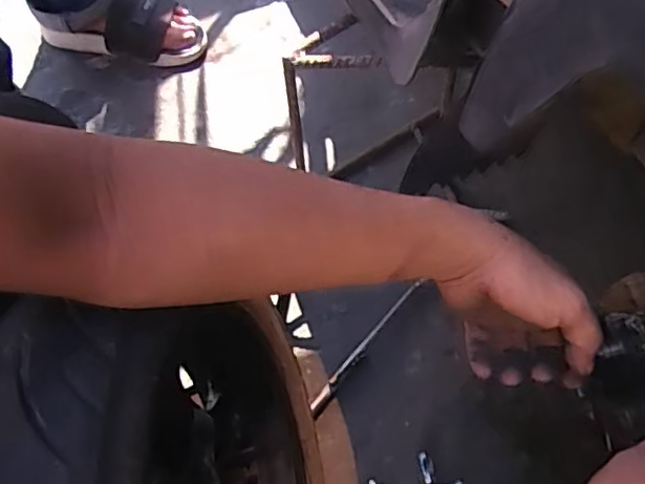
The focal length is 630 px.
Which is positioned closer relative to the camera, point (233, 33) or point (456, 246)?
point (456, 246)

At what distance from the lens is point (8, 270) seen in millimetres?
256

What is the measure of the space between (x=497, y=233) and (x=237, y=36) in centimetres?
69.2

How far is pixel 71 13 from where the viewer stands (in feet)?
2.774

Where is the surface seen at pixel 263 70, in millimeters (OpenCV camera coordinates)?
(-89, -259, 942)

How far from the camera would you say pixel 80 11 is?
2.776 ft

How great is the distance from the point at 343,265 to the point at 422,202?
6.0 cm

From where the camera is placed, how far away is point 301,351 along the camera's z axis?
27.33 inches

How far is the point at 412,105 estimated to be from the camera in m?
0.885

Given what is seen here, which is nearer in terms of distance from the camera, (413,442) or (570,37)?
(570,37)

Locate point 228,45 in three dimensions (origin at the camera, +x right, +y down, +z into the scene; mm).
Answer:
(-143, -298, 944)

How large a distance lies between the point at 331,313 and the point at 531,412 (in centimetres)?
23.6

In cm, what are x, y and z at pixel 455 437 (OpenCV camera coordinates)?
(13.6, 19.9, 64.8)

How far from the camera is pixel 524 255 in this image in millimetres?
378

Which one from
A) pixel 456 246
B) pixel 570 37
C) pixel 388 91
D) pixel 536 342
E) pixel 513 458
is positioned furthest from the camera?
pixel 388 91

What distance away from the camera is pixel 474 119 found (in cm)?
42.1

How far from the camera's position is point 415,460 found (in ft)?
2.081

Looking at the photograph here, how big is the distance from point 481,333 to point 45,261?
11.54 inches

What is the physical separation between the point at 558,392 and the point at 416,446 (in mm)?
154

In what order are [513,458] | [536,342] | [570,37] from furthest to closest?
[513,458], [536,342], [570,37]

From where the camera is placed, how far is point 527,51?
0.360 m

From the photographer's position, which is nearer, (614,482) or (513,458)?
(614,482)

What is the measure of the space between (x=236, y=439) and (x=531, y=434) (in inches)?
11.94
